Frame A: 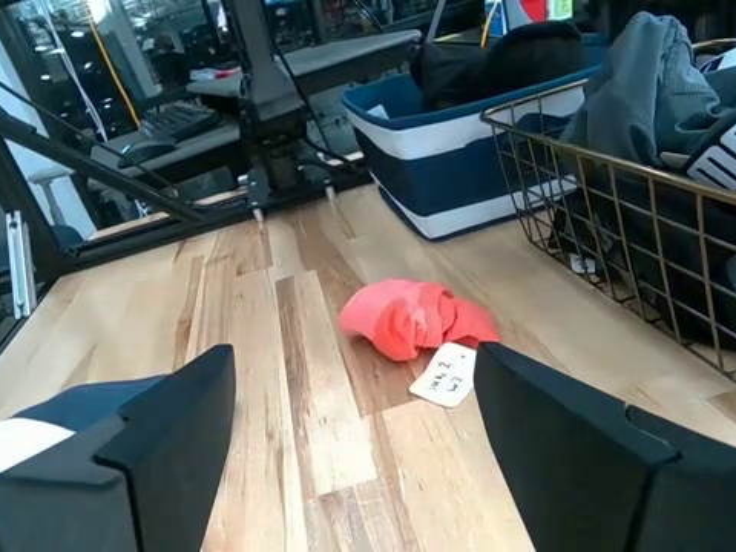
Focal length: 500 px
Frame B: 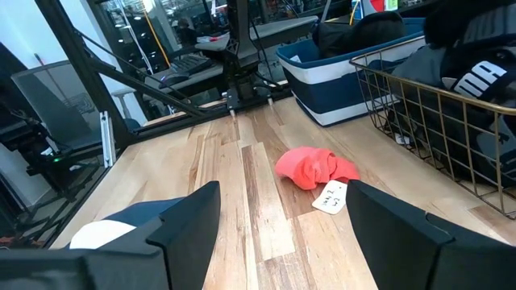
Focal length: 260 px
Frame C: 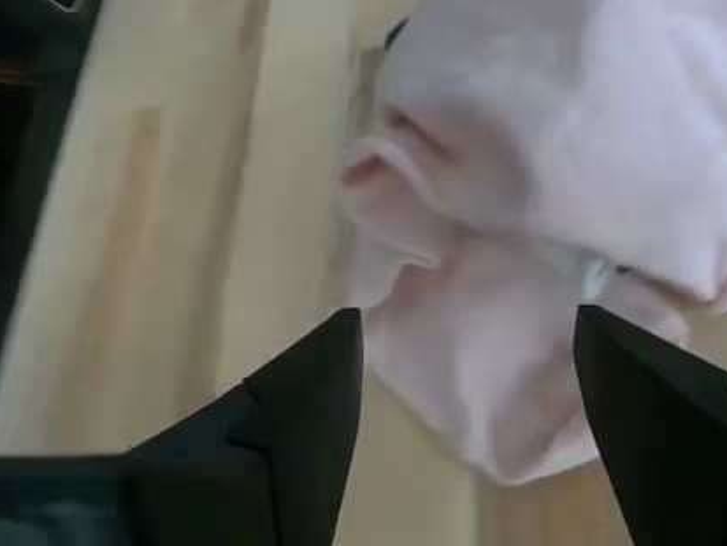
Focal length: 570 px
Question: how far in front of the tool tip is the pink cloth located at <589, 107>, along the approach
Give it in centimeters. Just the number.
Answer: 5.2

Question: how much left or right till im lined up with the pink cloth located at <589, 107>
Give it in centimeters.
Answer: 3.2 right

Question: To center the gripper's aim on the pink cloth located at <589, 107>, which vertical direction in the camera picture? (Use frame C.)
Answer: up

